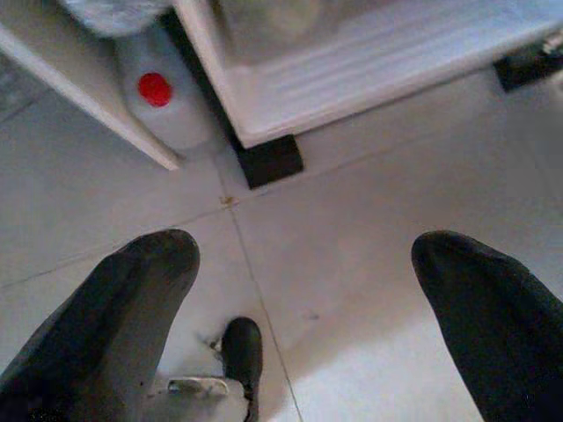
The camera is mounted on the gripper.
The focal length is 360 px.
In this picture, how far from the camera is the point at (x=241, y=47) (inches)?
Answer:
21.5in.
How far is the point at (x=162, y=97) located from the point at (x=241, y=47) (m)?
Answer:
The distance is about 0.166m.
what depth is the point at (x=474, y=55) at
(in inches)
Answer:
The camera is 23.4in from the point at (x=474, y=55).
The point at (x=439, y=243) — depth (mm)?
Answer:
It's roughly 91mm from the lens.
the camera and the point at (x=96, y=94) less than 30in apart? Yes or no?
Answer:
yes
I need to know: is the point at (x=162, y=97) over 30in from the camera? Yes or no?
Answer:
no
